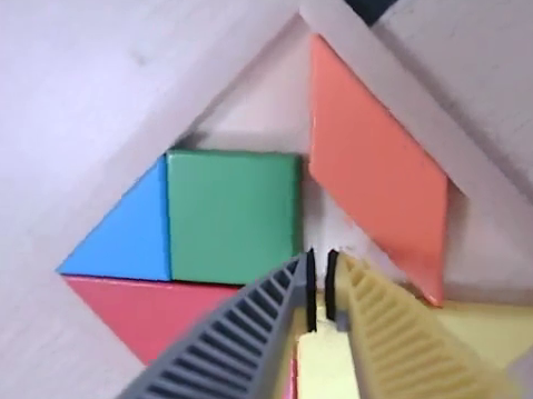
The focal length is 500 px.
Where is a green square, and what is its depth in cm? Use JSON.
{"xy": [235, 209], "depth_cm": 13.5}
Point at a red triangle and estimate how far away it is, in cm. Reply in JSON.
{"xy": [148, 315], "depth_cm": 14.3}
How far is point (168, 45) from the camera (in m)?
0.138
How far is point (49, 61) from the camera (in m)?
0.144
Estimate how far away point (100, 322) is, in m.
0.154
